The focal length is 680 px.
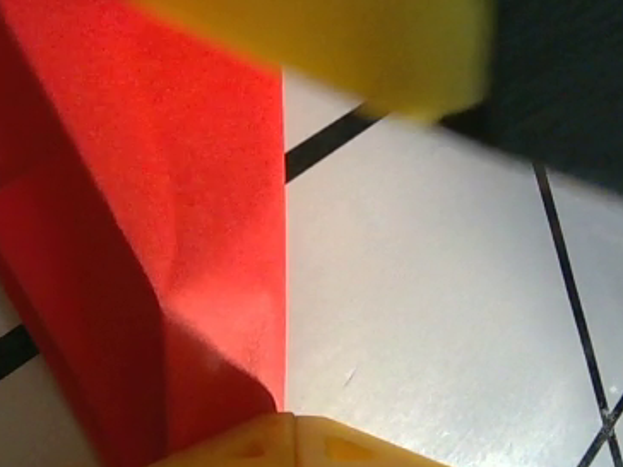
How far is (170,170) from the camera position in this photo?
3.12 inches

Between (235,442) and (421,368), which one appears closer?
(235,442)

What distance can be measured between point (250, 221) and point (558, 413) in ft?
0.327

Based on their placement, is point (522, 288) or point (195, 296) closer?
point (195, 296)

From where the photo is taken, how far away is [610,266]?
0.548 ft

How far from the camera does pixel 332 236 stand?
10.5cm

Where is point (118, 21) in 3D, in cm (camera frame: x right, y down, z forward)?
(-2.1, -2.4, 7.3)

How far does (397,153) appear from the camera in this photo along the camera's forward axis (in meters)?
0.114

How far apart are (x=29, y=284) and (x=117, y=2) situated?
3.2 cm

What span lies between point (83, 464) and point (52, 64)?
0.046 m

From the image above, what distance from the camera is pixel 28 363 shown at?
74 millimetres

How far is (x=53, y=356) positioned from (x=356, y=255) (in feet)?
0.164

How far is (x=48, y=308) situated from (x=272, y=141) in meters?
0.035

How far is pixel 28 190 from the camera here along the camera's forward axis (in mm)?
70

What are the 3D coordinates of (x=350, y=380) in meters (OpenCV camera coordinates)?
(0.006, 0.023, 0.109)

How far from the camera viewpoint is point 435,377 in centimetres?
12.3

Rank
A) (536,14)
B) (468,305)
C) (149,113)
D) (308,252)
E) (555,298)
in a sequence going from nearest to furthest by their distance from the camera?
(536,14) → (149,113) → (308,252) → (468,305) → (555,298)

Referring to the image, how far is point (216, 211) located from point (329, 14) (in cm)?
4.2

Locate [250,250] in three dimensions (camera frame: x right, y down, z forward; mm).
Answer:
(-8, 2, 88)

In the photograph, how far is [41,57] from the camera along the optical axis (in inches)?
2.69

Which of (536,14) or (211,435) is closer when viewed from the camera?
(536,14)

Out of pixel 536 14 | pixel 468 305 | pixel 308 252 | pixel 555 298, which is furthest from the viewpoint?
pixel 555 298

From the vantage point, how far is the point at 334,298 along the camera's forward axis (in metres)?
0.106
